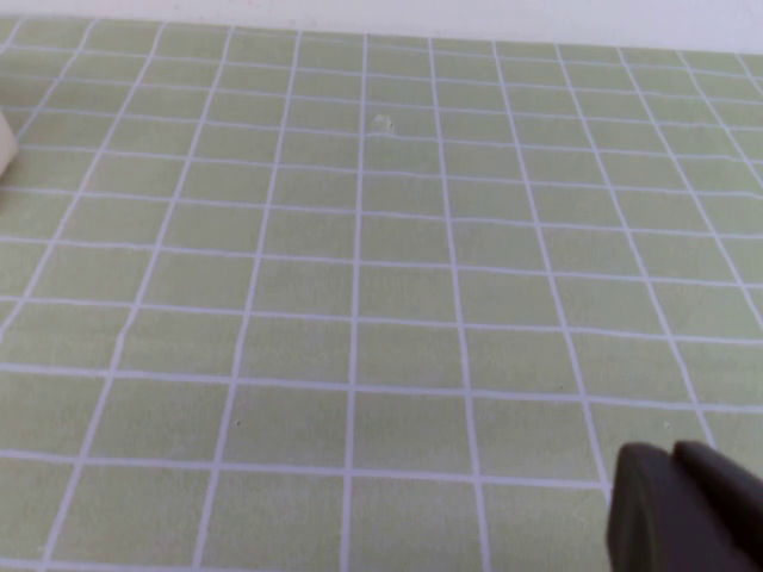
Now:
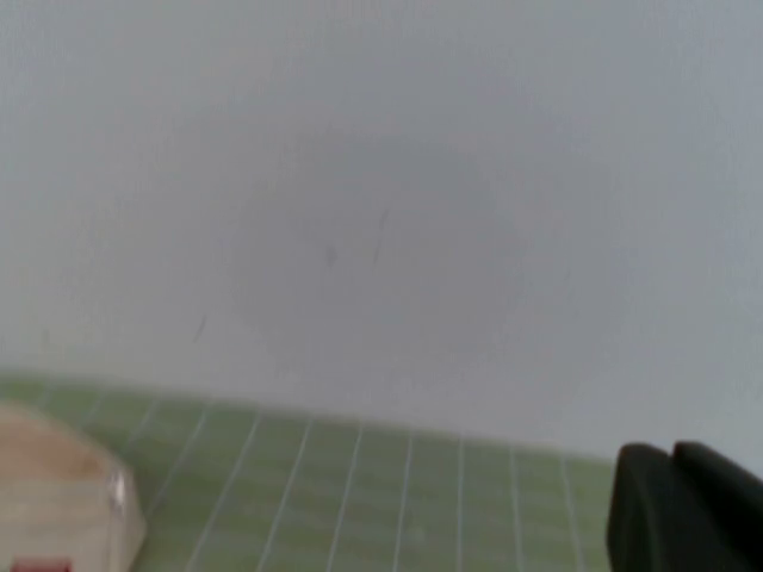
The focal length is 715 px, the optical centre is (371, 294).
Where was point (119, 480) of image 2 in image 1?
out of view
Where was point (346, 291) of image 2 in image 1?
out of view
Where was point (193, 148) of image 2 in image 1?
out of view
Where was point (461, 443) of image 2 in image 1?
[429, 45]
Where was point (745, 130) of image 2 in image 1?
out of view
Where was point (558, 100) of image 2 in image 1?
out of view
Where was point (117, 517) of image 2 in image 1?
out of view
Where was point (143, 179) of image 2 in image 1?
out of view
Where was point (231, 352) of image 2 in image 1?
out of view
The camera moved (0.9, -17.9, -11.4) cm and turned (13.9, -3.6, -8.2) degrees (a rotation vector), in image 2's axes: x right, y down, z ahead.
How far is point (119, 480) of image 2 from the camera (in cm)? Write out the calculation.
Match in image 1: out of view, so can't triangulate
Depth: about 46.9 cm
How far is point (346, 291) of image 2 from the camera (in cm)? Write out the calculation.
Match in image 1: out of view, so can't triangulate
Depth: about 61.6 cm
